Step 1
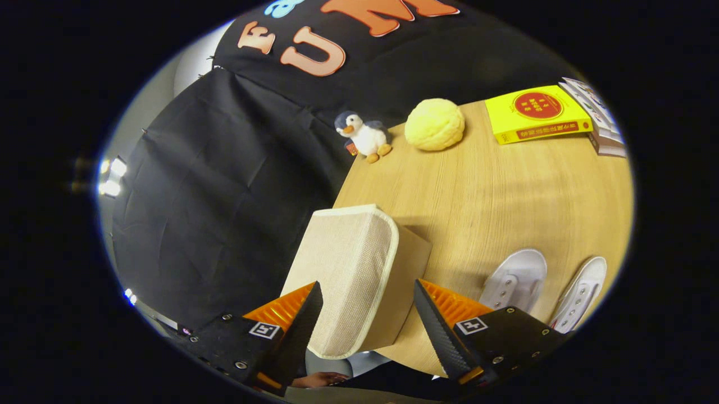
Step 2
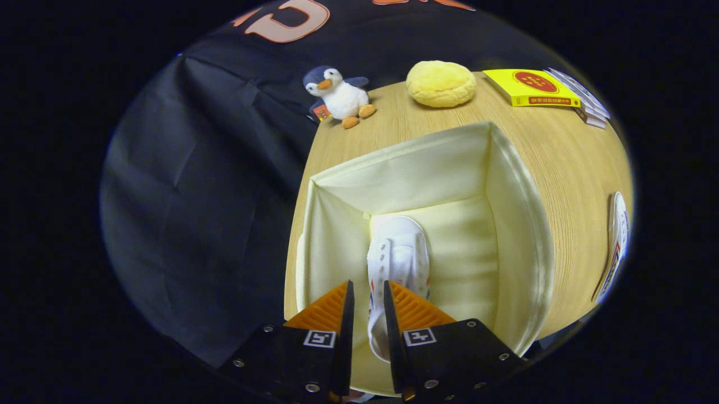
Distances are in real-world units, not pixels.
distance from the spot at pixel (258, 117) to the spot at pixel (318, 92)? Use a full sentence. The direct distance between the spot at pixel (258, 117) and the spot at pixel (318, 92) works out to 18.9 inches.
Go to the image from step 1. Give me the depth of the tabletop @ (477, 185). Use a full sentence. Relative to the camera, the tabletop @ (477, 185) sits at a depth of 12.7 inches.
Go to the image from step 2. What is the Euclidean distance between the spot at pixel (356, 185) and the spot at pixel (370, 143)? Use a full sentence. The distance separating the spot at pixel (356, 185) and the spot at pixel (370, 143) is roughly 10.5 inches.
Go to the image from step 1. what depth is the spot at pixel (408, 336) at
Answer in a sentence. The camera's distance to the spot at pixel (408, 336) comes out to 10.6 inches.
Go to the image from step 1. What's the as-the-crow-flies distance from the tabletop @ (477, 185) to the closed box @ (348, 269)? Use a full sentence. The actual distance between the tabletop @ (477, 185) and the closed box @ (348, 269) is close to 12.0 inches.
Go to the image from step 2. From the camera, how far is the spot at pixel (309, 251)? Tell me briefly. The spot at pixel (309, 251) sits 6.5 inches from the camera.
